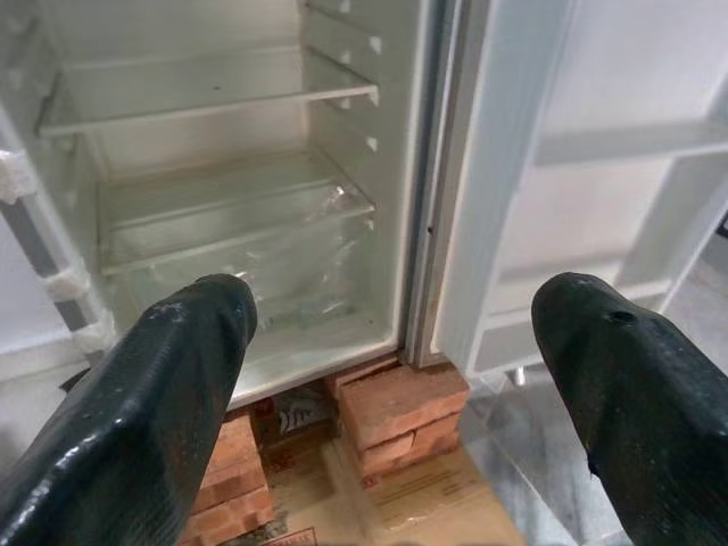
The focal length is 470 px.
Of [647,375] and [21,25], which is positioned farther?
[21,25]

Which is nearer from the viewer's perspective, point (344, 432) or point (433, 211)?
point (433, 211)

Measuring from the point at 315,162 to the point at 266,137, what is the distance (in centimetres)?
10.0

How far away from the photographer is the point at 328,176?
30.92 inches

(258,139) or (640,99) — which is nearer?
(640,99)

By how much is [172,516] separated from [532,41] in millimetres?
443

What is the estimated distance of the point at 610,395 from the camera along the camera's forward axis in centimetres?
7.4

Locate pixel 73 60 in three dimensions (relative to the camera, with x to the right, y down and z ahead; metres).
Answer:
(-0.392, -0.285, 0.615)

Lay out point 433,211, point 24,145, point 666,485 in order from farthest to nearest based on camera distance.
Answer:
point 433,211 > point 24,145 > point 666,485

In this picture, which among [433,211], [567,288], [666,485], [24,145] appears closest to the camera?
[666,485]

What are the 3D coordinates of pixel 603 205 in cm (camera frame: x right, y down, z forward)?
(30.9, -8.8, 59.6)

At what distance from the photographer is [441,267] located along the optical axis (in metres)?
0.61

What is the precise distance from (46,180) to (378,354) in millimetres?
515

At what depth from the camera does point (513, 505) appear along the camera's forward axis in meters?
0.79

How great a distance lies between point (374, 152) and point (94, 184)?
16.36 inches

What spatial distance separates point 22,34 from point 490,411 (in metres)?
0.92

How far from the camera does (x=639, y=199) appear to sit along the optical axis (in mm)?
615

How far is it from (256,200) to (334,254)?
152mm

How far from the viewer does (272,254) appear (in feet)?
2.23

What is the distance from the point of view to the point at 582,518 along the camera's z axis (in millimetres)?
776

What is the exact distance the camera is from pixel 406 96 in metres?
0.51

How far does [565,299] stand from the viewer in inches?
3.53

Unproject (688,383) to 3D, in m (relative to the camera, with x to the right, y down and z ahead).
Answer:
(0.043, 0.015, 0.060)
